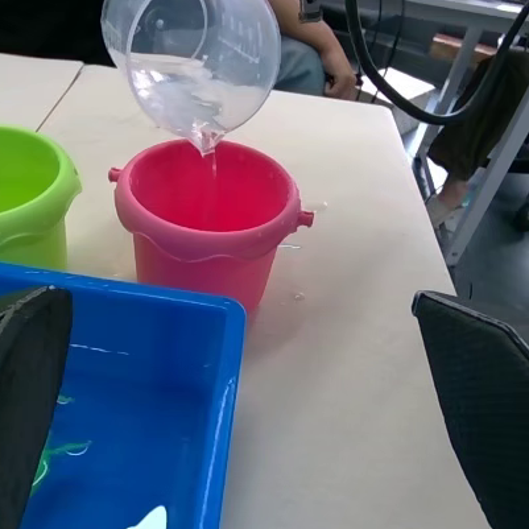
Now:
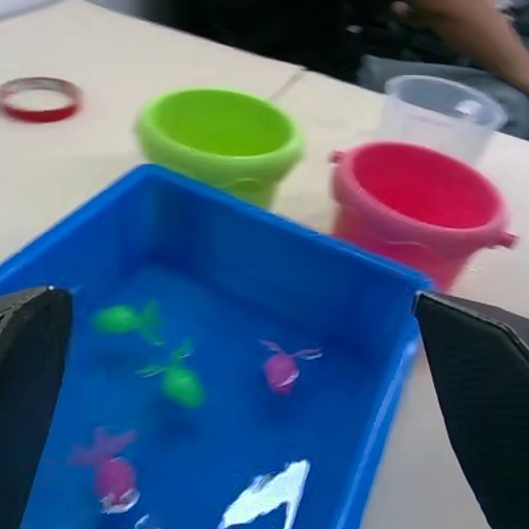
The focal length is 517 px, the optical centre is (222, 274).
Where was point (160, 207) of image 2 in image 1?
out of view
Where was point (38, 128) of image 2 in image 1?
out of view
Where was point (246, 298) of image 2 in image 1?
hidden
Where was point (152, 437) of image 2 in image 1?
out of view
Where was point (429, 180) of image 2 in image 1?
[221, 176]
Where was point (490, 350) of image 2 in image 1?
on the gripper
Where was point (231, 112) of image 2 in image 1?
out of view
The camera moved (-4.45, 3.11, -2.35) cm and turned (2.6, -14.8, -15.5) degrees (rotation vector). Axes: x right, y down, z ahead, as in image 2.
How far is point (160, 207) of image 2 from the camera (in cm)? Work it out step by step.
In image 1: out of view, so can't triangulate
Depth by eye ≈ 32.2 cm
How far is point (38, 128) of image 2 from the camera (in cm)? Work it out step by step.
In image 1: out of view, so can't triangulate
Depth by eye ≈ 52.9 cm
